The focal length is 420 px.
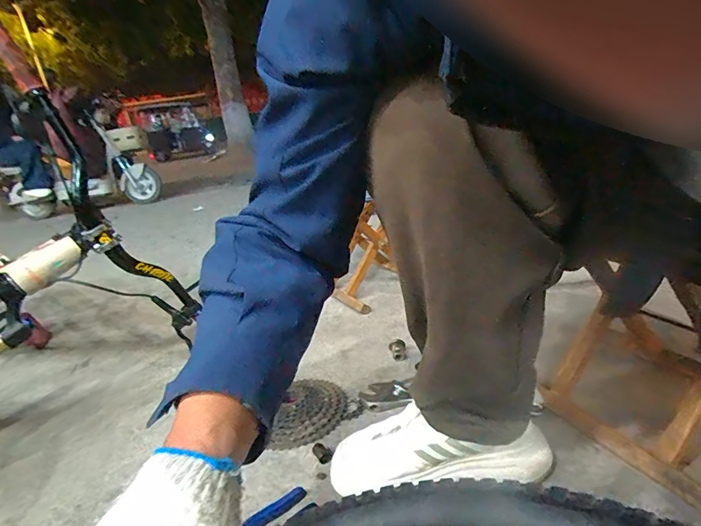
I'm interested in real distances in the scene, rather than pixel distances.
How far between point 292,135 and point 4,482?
0.745m

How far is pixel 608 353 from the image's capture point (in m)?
0.733

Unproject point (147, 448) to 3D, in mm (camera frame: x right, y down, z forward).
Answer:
(-337, 308, 696)

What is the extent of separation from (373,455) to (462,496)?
0.494 feet

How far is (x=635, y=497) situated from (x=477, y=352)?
33.5 cm

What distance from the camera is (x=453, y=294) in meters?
0.309

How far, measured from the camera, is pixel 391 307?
3.463 ft

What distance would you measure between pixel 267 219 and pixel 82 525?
0.535 m

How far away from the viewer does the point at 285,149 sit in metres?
0.299

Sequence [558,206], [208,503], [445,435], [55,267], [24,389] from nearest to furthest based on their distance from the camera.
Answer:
[208,503] < [558,206] < [445,435] < [55,267] < [24,389]

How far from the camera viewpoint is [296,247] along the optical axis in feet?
1.089

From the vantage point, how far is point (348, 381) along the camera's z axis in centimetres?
77.0

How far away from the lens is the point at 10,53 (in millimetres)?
587

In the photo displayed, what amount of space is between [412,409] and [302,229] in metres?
0.320

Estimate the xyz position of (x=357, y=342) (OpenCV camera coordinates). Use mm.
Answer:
(15, 171, 898)

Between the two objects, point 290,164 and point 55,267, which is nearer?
point 290,164

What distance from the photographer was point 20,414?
82.0 cm

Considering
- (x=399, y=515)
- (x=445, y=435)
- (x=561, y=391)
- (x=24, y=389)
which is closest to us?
(x=399, y=515)

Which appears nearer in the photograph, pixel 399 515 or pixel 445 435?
pixel 399 515

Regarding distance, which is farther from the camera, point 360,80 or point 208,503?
point 360,80

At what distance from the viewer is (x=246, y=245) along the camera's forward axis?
0.332 m

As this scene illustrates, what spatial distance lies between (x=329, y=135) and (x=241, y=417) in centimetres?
18.8

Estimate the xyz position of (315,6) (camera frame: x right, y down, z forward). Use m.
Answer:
(-0.019, -0.140, 0.229)
